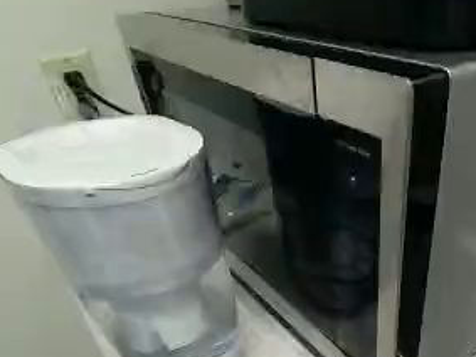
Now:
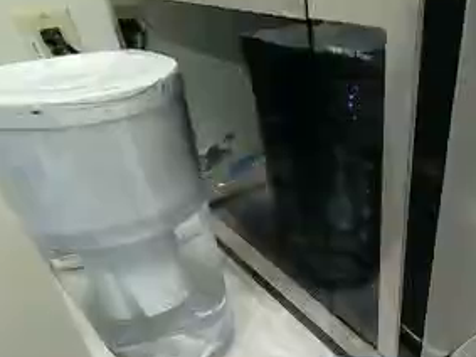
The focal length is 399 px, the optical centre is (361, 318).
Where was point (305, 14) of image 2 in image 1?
[314, 110]
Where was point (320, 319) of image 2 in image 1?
[323, 347]
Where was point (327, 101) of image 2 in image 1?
[332, 178]
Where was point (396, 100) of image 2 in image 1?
[390, 189]
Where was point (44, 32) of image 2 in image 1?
[67, 76]
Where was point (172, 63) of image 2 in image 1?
[199, 138]
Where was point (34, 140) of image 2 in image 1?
[85, 216]
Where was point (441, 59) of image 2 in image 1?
[426, 161]
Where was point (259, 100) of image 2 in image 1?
[272, 164]
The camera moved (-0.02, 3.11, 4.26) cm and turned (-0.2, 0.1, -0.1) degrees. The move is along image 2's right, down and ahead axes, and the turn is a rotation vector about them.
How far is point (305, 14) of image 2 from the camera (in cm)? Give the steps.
Same point in image 1: (314, 110)
Lens distortion: small
Corrected for the turn = (314, 110) rotated by (0.2, -0.1, 0.1) degrees = (314, 108)
Parallax in y = 108 − 14 = 94 px
Pixels from centre = 108 − 318 = -210 px
Depth = (focal length × move down − pixels from centre × move ahead) ÷ parallax = (399 × 3.11 − (-210) × 4.26) ÷ 94 = (1240.89 − (-894.6)) ÷ 94 = 2135.49 ÷ 94 = 22.7 cm
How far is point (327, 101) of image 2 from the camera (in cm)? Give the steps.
Same point in image 1: (332, 178)
Lens distortion: small
Corrected for the turn = (332, 178) rotated by (0.2, -0.1, 0.1) degrees = (332, 176)
Parallax in y = 176 − 101 = 75 px
Pixels from centre = 176 − 318 = -142 px
Depth = (focal length × move down − pixels from centre × move ahead) ÷ parallax = (399 × 3.11 − (-142) × 4.26) ÷ 75 = (1240.89 − (-604.92)) ÷ 75 = 1845.81 ÷ 75 = 24.6 cm
